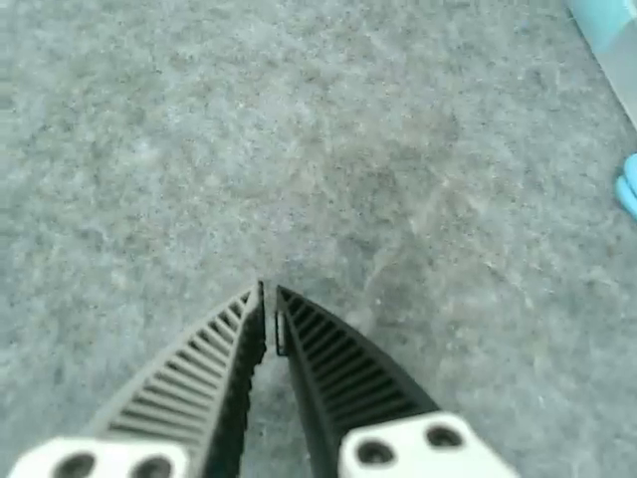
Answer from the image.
Tell me the distance from the camera to the point at (591, 33). [millimetres] Roughly is fine.
239 mm
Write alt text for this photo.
A gripper with ribbed fingers points over a mottled surface, with parts of other objects at the right edge.
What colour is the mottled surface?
Grey
What's the depth of the point at (248, 198) in this frame? [millimetres] Roughly is fine.
169 mm
does the camera sit more than 400 mm from the spot at pixel (607, 25)
(yes/no)
No
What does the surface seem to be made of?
It looks like stone or a stone-patterned laminate.
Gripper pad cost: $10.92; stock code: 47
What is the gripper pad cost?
$10.92
